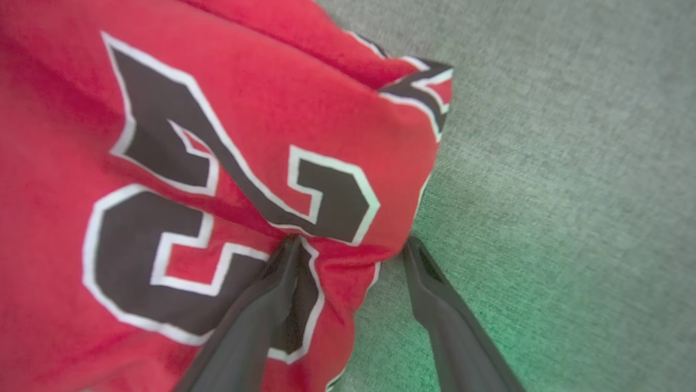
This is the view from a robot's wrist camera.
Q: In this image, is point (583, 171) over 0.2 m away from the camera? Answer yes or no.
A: No.
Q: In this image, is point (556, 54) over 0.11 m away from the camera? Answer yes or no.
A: No.
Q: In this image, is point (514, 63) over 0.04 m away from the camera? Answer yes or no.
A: Yes.
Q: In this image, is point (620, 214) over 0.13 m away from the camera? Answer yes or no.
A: No.
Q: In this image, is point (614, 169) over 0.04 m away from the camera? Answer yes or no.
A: Yes.
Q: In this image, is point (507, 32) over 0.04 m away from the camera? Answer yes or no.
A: Yes.
